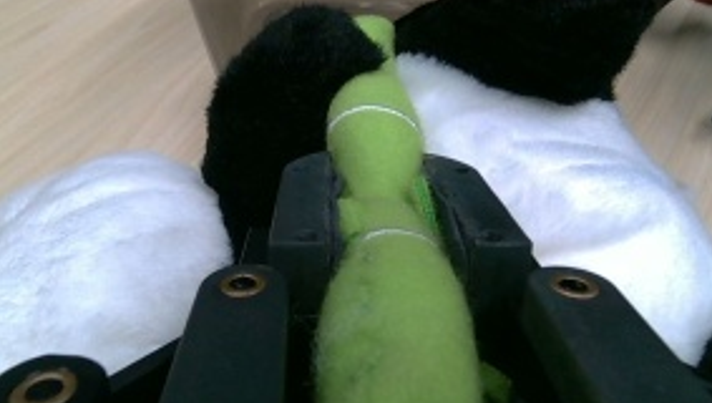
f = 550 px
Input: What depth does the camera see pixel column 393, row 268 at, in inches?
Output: Roughly 2.9 inches.
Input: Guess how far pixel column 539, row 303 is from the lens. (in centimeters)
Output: The depth is 7.2 centimeters.
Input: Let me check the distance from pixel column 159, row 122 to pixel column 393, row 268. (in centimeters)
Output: I get 27.9 centimeters.
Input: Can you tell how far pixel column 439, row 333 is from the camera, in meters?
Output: Maybe 0.066 meters.
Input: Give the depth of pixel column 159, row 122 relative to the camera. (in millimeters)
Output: 318 millimeters or so.
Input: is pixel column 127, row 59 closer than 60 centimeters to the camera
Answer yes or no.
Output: yes
